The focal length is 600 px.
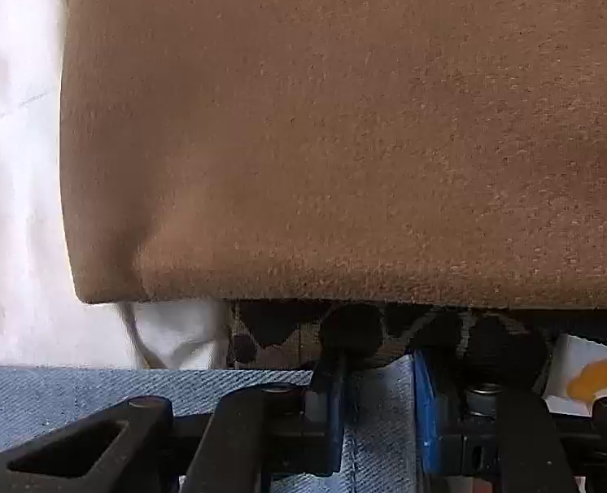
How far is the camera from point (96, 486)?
0.065 metres

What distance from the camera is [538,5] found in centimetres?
12.2

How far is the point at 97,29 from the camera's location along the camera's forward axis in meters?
0.152

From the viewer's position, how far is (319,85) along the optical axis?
0.452 ft

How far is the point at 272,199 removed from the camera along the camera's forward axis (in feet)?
0.466

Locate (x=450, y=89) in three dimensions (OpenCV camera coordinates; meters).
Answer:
(0.032, -0.035, 0.129)

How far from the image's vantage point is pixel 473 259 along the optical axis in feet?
0.421

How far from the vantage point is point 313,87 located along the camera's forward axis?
13.8cm

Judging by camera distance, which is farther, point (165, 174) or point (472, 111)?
point (165, 174)

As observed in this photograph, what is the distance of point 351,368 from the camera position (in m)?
0.147

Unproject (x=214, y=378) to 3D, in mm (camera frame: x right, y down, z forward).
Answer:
(-23, 34, 150)

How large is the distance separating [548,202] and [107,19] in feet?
0.405

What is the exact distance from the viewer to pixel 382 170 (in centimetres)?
13.4

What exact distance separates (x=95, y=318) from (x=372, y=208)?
0.301ft

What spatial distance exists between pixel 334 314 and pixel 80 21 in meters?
0.106

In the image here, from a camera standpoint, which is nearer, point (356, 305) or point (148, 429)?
point (148, 429)

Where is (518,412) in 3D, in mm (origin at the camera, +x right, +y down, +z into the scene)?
(32, 26, 86)

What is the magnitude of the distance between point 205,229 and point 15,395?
3.16 inches

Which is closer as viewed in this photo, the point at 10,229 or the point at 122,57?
the point at 122,57

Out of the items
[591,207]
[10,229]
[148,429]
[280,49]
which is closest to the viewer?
[148,429]

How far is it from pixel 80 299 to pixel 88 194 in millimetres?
39

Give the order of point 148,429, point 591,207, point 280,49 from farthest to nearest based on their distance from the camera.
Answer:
point 280,49 → point 591,207 → point 148,429

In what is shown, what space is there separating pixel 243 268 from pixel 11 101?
5.62 inches
